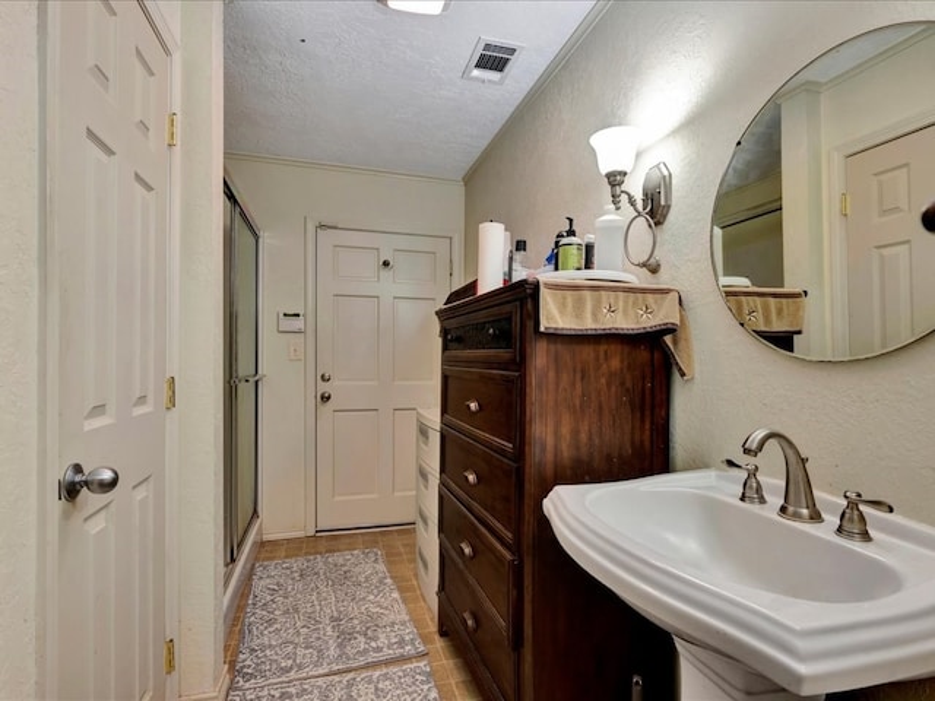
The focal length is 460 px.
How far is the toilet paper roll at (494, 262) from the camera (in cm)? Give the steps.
Edge pixels: (491, 220), (490, 291)
Real size ≈ 24.4 cm
Size in pixels = sqrt((491 - 490)^2 + (291 - 220)^2) = 71 px
Distance from the camera = focal length * real size / size in pixels = 460 * 24.4 / 71 = 158.1 cm
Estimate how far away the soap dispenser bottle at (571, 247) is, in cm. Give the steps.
Edge pixels: (571, 217), (569, 270)
Real size ≈ 16.3 cm
Size in pixels = sqrt((571 - 569)^2 + (270 - 217)^2) = 53 px
Distance from the camera = focal length * real size / size in pixels = 460 * 16.3 / 53 = 141.5 cm
